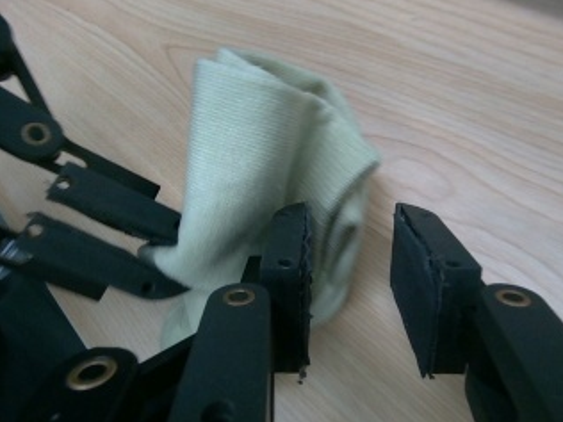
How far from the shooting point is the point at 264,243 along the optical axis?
0.09m

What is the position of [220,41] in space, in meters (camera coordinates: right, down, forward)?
(-0.031, -0.087, 0.202)

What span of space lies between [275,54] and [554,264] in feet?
0.47

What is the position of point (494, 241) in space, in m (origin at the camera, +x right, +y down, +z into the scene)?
(0.066, 0.009, 0.114)

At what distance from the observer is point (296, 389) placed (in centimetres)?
12.4

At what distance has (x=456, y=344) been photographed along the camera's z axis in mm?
71

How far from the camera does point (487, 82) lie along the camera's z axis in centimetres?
13.3

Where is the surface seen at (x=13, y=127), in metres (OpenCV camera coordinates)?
(-0.060, -0.019, 0.092)

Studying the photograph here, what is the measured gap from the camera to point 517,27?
135 millimetres

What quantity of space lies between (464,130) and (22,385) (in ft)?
0.99

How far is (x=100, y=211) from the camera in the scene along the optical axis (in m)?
0.10

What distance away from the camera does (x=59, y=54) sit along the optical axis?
26.4cm

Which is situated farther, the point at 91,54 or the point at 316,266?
the point at 91,54

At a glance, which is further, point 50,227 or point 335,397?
point 335,397

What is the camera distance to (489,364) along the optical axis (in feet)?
0.20

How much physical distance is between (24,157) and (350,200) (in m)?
0.07

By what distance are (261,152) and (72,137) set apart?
188 mm

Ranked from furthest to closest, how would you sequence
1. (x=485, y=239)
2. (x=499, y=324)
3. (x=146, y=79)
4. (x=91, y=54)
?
(x=91, y=54) > (x=146, y=79) > (x=485, y=239) > (x=499, y=324)

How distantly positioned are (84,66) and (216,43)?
9.7 centimetres

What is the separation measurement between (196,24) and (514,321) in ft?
0.70

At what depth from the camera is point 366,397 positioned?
0.376 ft

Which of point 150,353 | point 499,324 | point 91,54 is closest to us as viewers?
point 499,324
